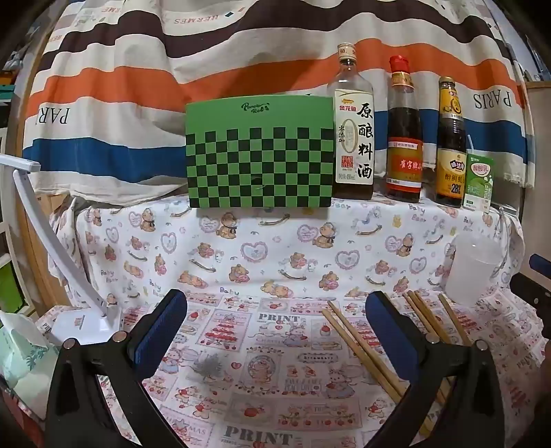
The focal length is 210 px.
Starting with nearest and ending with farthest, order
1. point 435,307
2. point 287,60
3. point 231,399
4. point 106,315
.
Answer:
point 231,399, point 106,315, point 435,307, point 287,60

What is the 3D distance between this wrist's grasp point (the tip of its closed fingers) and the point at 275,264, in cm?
16.5

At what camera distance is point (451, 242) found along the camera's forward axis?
274 millimetres

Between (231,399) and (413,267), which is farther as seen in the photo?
(413,267)

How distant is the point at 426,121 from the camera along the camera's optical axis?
0.270 m

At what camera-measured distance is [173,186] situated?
0.328 metres

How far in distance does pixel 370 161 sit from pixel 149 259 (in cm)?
37.9

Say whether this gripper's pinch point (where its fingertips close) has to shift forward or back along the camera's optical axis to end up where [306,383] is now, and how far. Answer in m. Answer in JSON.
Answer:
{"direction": "forward", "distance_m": 0.034}

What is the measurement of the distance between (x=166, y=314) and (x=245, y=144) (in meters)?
0.197

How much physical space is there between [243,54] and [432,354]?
37.4cm

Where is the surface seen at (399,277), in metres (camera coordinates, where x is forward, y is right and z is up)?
(0.297, 0.205, -0.078)

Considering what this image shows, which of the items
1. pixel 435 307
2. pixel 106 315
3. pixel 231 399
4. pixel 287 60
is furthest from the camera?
pixel 287 60

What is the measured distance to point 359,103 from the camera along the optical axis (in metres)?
0.245

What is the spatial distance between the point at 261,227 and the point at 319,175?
0.100m

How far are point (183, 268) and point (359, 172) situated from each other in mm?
298

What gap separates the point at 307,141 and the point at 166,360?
29.2 centimetres

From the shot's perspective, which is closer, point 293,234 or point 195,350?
point 195,350

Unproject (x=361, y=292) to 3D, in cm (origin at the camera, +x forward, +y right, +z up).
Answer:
(30.7, 13.9, -9.9)

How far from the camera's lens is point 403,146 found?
0.265 metres

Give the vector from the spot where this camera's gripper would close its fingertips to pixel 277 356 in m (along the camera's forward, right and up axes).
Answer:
(0.071, 0.003, -0.103)

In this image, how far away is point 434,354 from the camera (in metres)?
0.050

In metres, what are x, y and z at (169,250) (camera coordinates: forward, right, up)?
(0.291, -0.159, -0.031)

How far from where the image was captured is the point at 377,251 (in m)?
0.285

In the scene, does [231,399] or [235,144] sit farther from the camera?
[235,144]

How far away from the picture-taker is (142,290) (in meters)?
0.324

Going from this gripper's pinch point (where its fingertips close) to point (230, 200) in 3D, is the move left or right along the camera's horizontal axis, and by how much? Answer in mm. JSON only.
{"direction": "left", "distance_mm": 52}

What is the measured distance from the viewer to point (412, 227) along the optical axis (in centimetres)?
27.0
